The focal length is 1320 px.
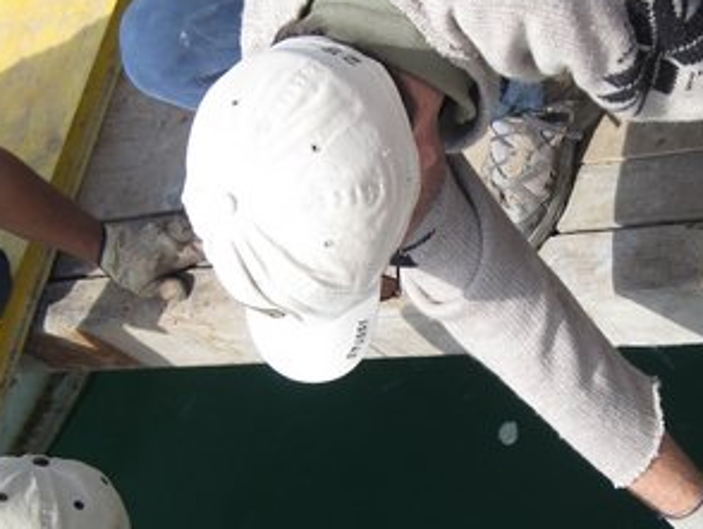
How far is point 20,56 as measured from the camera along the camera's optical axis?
4138 mm

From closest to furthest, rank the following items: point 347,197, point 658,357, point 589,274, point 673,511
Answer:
point 347,197 → point 673,511 → point 589,274 → point 658,357

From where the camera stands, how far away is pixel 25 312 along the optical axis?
365 cm

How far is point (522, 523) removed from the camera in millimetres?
3634

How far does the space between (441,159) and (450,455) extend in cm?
192

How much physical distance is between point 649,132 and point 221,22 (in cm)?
92

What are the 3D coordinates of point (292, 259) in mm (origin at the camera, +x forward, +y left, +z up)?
(1962, 84, 5)

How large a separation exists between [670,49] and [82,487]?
4.45 feet

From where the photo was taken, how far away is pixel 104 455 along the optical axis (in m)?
4.43

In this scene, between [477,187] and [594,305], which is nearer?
[477,187]

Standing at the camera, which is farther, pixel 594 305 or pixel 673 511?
pixel 594 305

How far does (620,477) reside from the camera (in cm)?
219

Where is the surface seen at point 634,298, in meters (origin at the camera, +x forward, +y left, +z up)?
(2.70, -0.59, -0.07)

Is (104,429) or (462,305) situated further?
(104,429)

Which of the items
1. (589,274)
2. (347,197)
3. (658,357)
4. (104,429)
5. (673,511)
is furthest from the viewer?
(104,429)

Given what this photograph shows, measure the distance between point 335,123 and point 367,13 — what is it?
0.20m

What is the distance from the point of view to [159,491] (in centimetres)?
433

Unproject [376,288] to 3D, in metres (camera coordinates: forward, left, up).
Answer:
(2.11, -0.04, -0.04)

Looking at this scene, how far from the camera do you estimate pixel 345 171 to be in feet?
6.13

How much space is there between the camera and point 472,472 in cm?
379

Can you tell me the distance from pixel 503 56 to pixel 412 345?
1.25 meters

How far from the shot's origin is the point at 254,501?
414 cm

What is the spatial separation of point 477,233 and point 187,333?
1.35 metres
